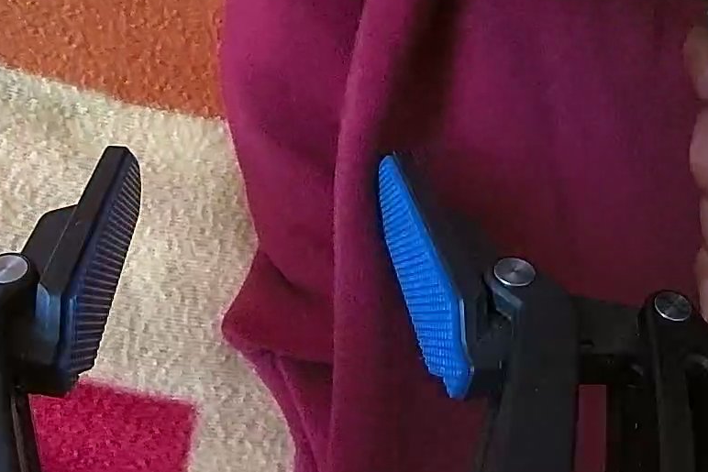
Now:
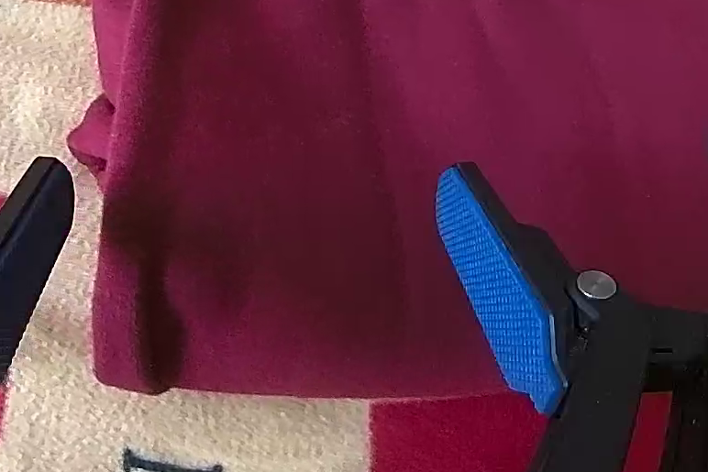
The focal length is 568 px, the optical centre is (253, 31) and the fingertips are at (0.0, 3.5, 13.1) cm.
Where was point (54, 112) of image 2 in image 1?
[184, 274]
